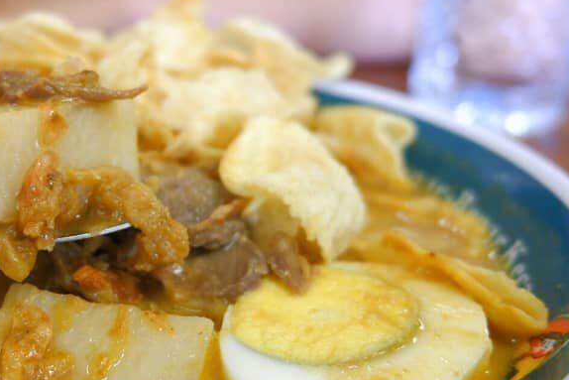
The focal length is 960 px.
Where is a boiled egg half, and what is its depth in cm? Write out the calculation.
Position in the image: (353, 358)
Edges: (222, 360), (488, 354)
Apparent size = √((488 − 222)² + (360 − 354)²) = 266 px
Physical size ≈ 5.0 cm
Distance = focal length × physical size / apparent size = 960 × 5.0 / 266 = 18.0 cm
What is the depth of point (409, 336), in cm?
18.6
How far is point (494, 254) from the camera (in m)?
0.22
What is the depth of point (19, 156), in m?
0.18
